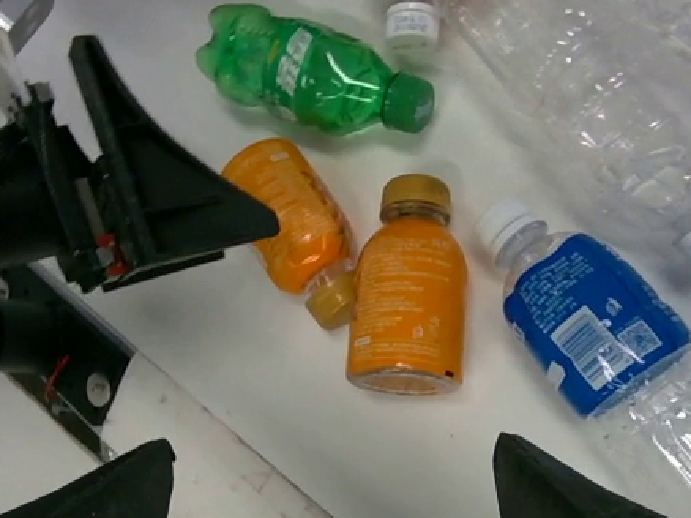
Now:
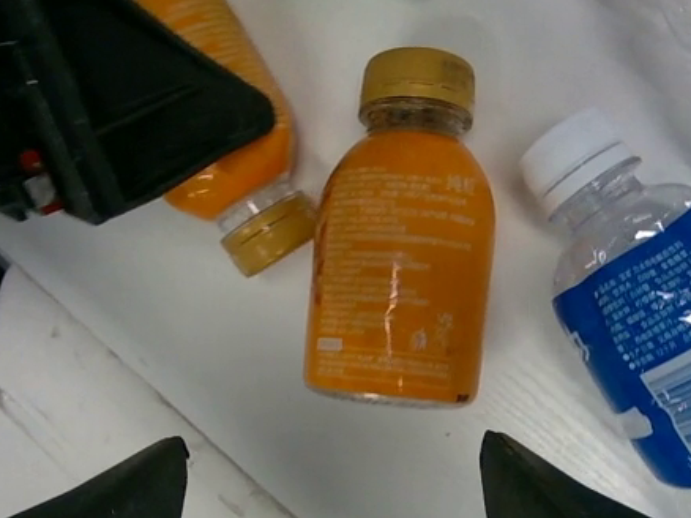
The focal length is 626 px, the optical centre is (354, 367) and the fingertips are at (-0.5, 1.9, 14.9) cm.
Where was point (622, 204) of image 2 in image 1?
[535, 246]
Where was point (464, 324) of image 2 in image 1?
[447, 325]
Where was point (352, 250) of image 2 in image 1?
[375, 283]
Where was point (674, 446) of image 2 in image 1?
[579, 380]
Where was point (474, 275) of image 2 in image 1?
[452, 296]
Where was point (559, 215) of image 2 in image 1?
[501, 260]
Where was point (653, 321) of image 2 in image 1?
[552, 300]
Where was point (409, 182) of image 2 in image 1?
[408, 242]
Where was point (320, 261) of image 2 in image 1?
[356, 295]
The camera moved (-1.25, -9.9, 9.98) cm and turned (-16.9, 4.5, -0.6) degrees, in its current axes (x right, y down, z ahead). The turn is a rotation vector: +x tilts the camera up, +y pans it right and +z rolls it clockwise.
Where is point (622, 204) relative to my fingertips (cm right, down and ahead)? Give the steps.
In image 1: (535, 246)
Lens distortion: small
With the camera's turn undone = (535, 246) rotated by (16.9, -4.5, 0.6) degrees = (501, 43)
Shift in y = 43 - 204 = -161 px
Pixels from centre = 43 - 367 = -324 px
Depth = (focal length × move down - pixels from centre × move ahead) / shift = (626 × (-9.9) - (-324) × 9.98) / (-161) = (-6197.4 - (-3233.52)) / (-161) = -2963.88 / (-161) = 18.4 cm
Right of the camera = (x - centre x) × depth / focal length = (622 - 354) × 18.4 / 626 = 7.9 cm
Down from the camera = (y - centre y) × depth / focal length = (204 - 367) × 18.4 / 626 = -4.8 cm
Offset = (right, down, depth) - fingertips = (7.9, -4.8, 18.4) - (-0.5, 1.9, 14.9) = (8.4, -6.7, 3.5) cm
Between the fingers? no
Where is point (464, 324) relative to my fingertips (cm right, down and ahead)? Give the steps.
In image 1: (447, 325)
Lens distortion: small
With the camera's turn undone = (447, 325) rotated by (16.9, -4.5, 0.6) degrees = (403, 132)
Shift in y = 132 - 324 = -192 px
Pixels from centre = 132 - 367 = -235 px
Depth = (focal length × move down - pixels from centre × move ahead) / shift = (626 × (-9.9) - (-235) × 9.98) / (-192) = (-6197.4 - (-2345.3)) / (-192) = -3852.1 / (-192) = 20.1 cm
Right of the camera = (x - centre x) × depth / focal length = (464 - 354) × 20.1 / 626 = 3.5 cm
Down from the camera = (y - centre y) × depth / focal length = (324 - 367) × 20.1 / 626 = -1.4 cm
Offset = (right, down, depth) - fingertips = (3.5, -1.4, 20.1) - (-0.5, 1.9, 14.9) = (4.0, -3.3, 5.2) cm
Between the fingers? no
